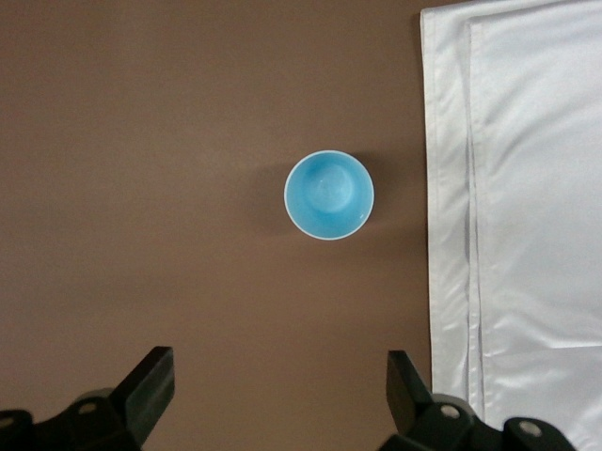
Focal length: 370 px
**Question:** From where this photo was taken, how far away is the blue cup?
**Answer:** 39.0 cm

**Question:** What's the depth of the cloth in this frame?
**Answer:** 37.4 cm

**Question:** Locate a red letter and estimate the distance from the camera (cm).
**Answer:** I don't see a red letter.

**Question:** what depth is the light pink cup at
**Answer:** I can't tell, because I don't see any light pink cup.

